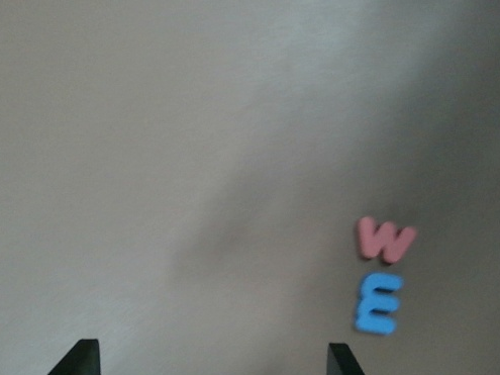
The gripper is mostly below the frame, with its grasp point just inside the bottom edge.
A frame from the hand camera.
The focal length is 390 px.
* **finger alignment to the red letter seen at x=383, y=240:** right 10cm and up 4cm
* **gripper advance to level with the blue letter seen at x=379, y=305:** 8cm
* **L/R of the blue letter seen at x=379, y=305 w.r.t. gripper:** right
